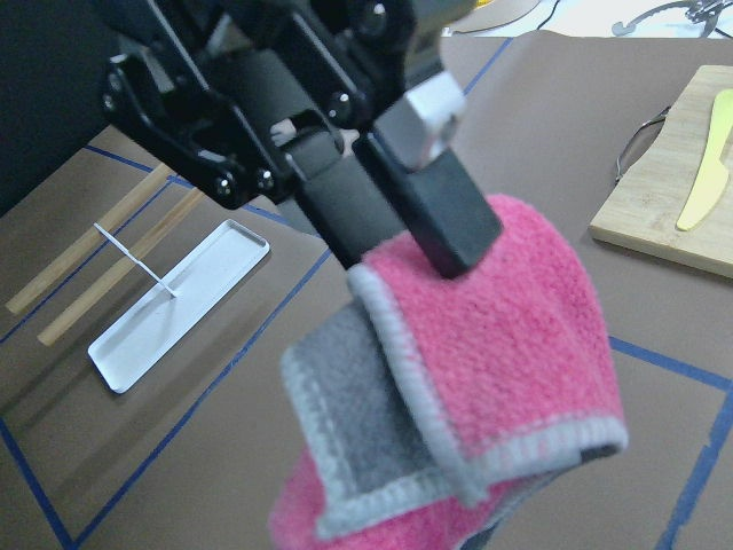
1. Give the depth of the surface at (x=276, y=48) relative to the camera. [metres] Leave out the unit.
0.133
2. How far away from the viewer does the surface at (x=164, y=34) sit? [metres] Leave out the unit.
0.153
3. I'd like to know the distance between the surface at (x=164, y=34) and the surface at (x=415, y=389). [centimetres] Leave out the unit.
12.2
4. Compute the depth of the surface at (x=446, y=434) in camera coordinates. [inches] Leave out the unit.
4.4
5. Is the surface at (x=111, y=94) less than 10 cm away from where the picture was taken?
no
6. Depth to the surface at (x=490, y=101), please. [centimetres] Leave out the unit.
66.9
